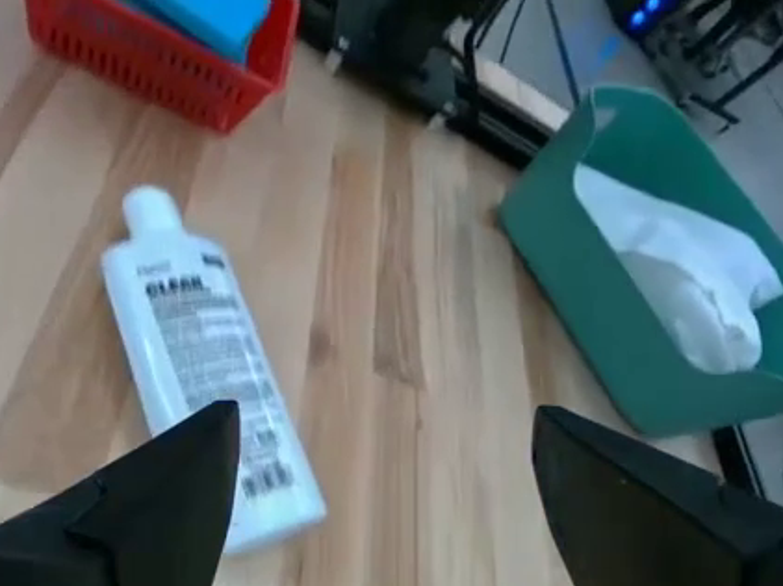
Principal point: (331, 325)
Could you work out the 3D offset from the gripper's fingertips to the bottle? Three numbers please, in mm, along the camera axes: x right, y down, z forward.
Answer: (-76, -22, 163)
